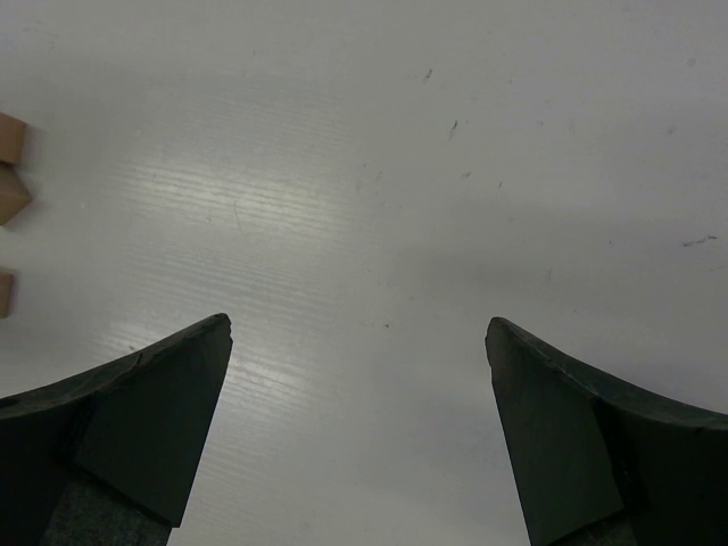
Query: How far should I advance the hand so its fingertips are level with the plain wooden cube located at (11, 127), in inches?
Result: Something like 6.7in.
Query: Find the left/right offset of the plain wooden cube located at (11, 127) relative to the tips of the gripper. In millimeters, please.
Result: Roughly 229mm left.
